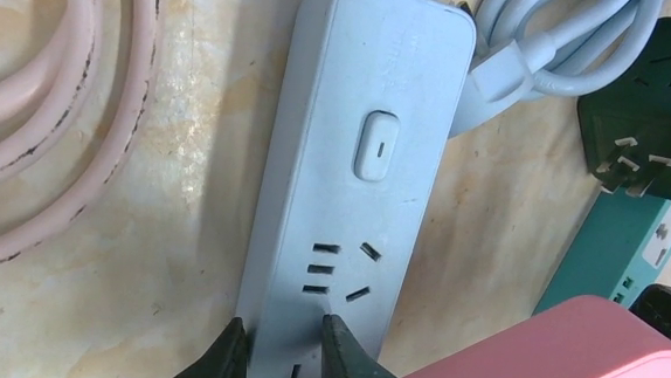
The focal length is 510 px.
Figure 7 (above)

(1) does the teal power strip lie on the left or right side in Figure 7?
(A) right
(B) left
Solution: (A) right
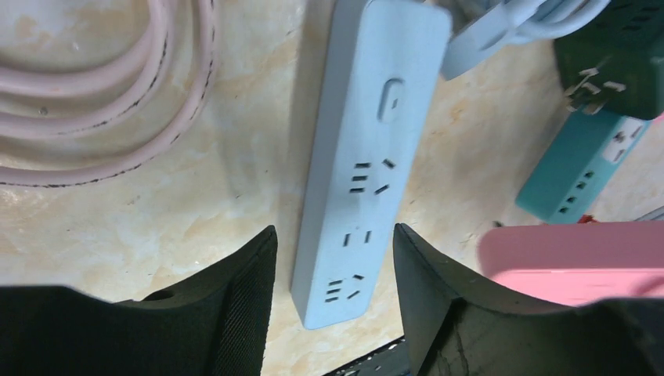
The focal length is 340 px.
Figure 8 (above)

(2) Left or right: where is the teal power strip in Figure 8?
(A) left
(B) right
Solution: (B) right
